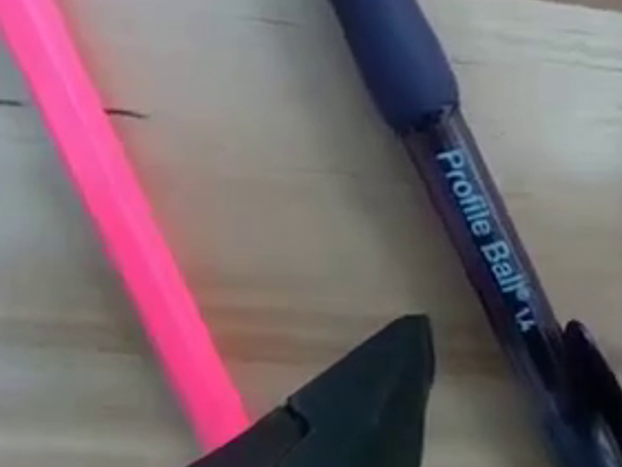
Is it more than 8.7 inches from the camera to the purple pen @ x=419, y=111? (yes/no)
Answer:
No
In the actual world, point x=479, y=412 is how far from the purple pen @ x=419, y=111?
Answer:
About 1.9 inches, straight-line.
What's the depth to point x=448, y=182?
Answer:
The depth is 3.8 inches.
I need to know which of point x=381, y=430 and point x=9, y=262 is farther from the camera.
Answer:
Looks like point x=9, y=262.
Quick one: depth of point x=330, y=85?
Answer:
I'd estimate 4.1 inches.
